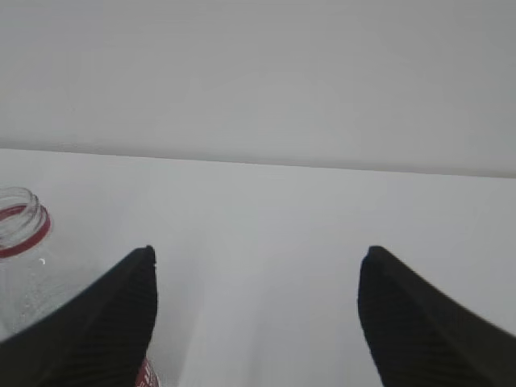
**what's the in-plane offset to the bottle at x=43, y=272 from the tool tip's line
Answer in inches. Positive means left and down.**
3.9, 1.8

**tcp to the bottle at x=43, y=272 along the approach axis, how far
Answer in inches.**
2.3

